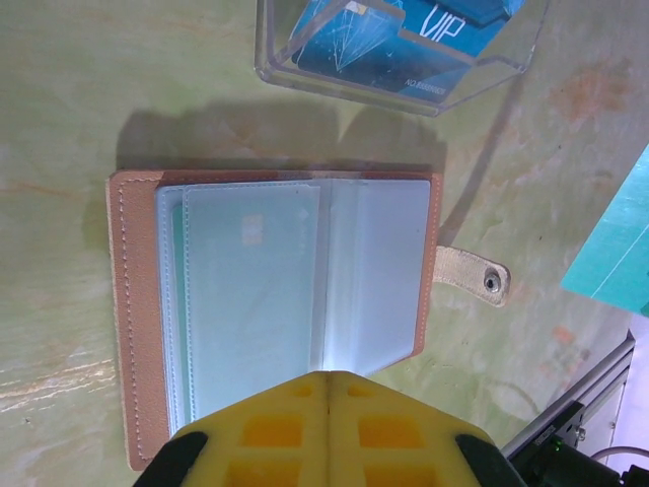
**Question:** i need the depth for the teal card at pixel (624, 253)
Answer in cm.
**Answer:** 13.7 cm.

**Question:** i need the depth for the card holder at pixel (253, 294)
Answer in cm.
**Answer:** 14.7 cm.

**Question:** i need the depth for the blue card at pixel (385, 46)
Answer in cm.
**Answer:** 14.7 cm.

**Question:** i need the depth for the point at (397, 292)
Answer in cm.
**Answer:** 19.8 cm.

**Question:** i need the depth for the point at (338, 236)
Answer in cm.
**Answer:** 16.6 cm.

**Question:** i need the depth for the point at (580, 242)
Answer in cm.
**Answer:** 37.7 cm.

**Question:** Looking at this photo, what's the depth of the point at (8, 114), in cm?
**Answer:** 10.2 cm.

